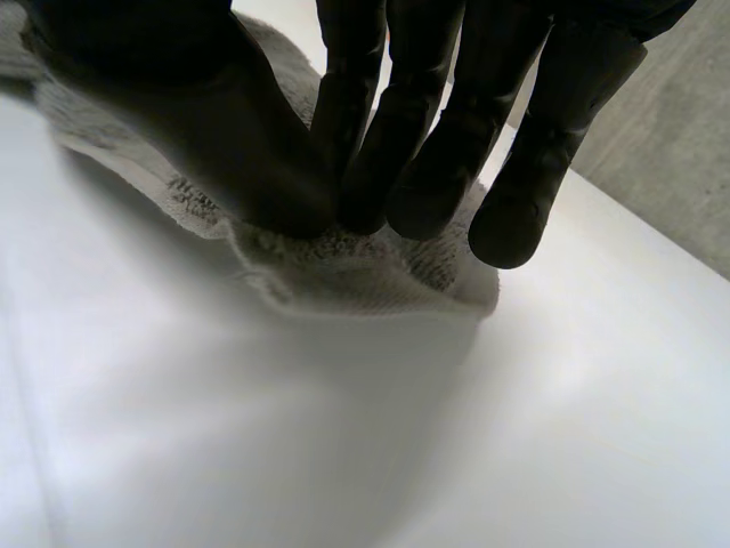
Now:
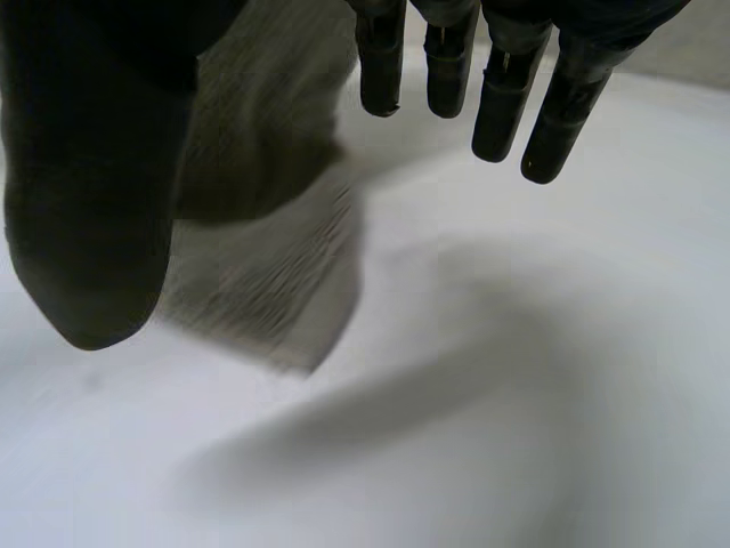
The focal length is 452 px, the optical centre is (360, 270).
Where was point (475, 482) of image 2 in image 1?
out of view
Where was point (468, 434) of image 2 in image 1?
out of view
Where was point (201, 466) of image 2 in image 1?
out of view
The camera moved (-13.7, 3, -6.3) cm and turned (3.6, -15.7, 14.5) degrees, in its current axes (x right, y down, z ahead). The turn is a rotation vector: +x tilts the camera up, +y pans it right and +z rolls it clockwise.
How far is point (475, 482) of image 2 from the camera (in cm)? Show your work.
Same point in image 1: out of view, so can't triangulate
Estimated depth ≈ 21.5 cm
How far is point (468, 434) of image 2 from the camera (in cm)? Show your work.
Same point in image 1: out of view, so can't triangulate
Estimated depth ≈ 23.0 cm
